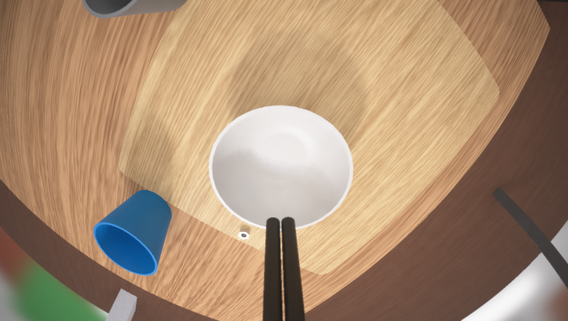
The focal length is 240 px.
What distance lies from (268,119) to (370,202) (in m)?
0.16

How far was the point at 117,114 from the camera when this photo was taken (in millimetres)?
222

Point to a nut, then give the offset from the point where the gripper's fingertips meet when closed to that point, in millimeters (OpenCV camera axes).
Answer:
[245,235], offset (-48, 60, 154)

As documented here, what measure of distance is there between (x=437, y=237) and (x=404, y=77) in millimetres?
1796

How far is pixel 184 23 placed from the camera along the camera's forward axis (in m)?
0.18

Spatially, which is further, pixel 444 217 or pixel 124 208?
pixel 444 217

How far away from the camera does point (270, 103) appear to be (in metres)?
0.22

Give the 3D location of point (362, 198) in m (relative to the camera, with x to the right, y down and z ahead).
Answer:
(0.094, 0.046, 0.269)

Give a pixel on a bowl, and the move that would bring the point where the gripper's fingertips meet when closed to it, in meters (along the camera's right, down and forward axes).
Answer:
(280, 166), offset (-0.001, -0.032, 0.102)

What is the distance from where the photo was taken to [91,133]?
0.766ft

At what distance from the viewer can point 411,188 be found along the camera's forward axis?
26.1 centimetres

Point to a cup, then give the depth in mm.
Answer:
(141, 224), 216 mm

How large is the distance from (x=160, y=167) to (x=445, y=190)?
0.36 meters

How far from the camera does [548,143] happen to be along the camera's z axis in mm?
1075

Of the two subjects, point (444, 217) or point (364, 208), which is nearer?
point (364, 208)

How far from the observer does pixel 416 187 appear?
10.28 inches

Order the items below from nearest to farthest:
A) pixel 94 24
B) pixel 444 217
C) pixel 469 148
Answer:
pixel 94 24 < pixel 469 148 < pixel 444 217

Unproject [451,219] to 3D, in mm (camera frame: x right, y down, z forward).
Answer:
(1241, 438, 1400)

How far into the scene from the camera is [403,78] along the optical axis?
202mm

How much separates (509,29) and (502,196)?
5.743 ft
